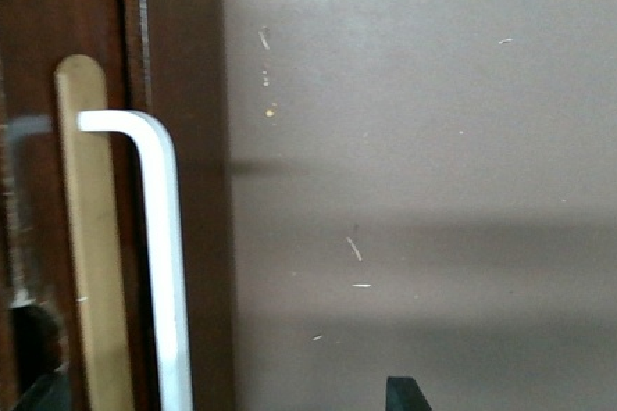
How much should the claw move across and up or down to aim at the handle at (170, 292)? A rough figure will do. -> 0.02 metres left, then 0.02 metres up.
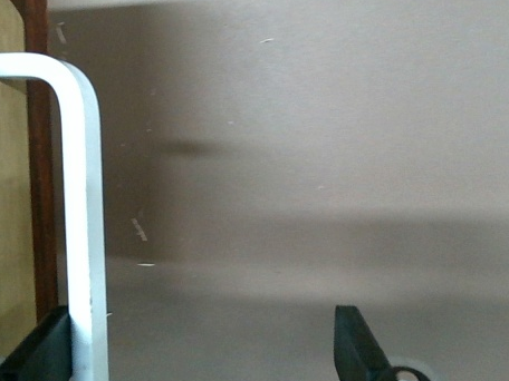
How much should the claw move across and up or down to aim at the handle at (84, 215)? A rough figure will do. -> 0.04 metres left, then 0.05 metres up.
